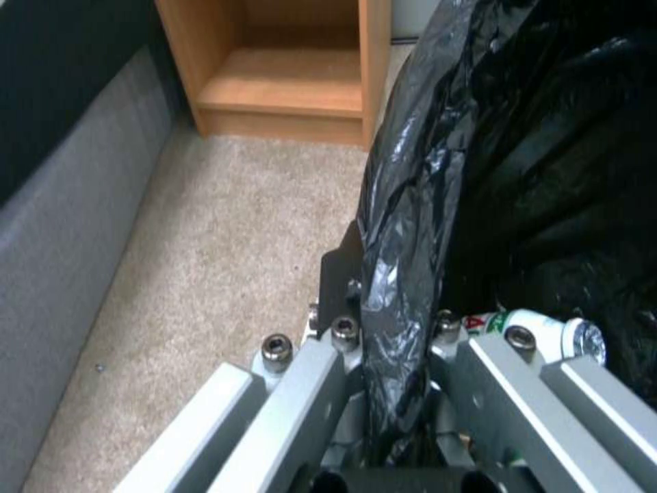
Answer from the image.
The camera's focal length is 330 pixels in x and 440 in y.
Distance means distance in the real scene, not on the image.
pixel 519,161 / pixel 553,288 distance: 81 mm
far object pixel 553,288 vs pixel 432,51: Pixel 553,288
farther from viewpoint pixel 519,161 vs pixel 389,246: Pixel 519,161
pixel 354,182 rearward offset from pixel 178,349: 150 mm
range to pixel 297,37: 819 mm
